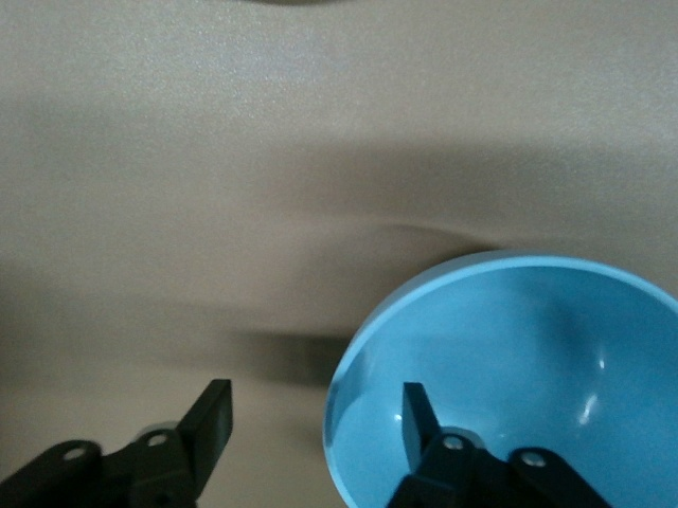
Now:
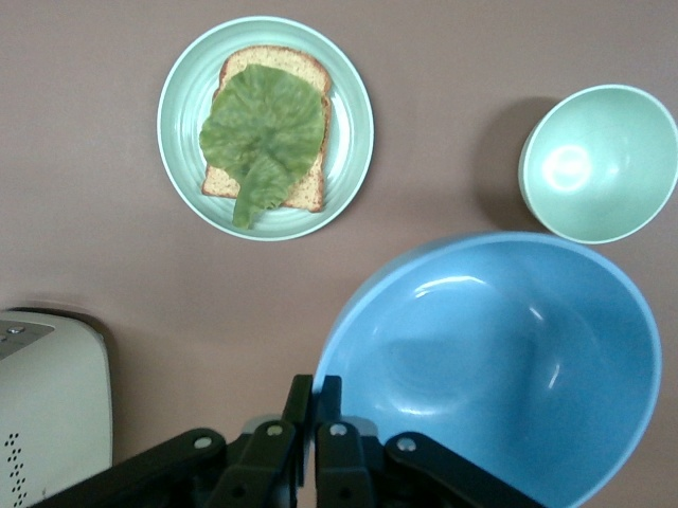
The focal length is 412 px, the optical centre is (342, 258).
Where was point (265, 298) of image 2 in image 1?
[242, 176]
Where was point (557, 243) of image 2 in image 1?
moved
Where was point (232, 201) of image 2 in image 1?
out of view
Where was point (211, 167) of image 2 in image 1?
out of view
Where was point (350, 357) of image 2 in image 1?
moved
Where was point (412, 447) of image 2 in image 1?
on the gripper
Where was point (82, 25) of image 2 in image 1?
out of view
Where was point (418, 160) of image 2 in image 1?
out of view
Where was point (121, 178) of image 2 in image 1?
out of view
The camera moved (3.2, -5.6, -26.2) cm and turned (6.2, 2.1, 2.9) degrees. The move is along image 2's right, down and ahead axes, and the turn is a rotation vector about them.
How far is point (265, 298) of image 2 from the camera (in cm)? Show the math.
Match in image 1: (242, 176)
Lens distortion: small
Corrected for the turn = (242, 176) rotated by (-6.2, -2.1, -2.9) degrees = (225, 226)
Shift in y = 226 − 298 = -72 px
Pixels from centre = 226 − 258 = -32 px
Depth = (focal length × move down − pixels from centre × move ahead) ÷ shift = (412 × (-5.6) − (-32) × (-26.2)) ÷ (-72) = (-2307.2 − 838.4) ÷ (-72) = -3145.6 ÷ (-72) = 43.7 cm
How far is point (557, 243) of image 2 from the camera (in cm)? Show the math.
Match in image 1: it moved, so can't triangulate
Estimated depth ≈ 13.9 cm
